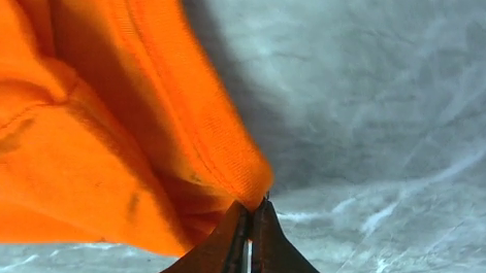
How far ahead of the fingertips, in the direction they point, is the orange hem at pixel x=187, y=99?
Close to 16 millimetres.
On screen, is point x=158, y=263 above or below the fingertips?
Point x=158, y=263 appears below the fingertips in the photo.
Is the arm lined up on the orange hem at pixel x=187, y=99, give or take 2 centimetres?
nope
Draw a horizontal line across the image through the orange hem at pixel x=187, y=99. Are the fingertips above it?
Nope.
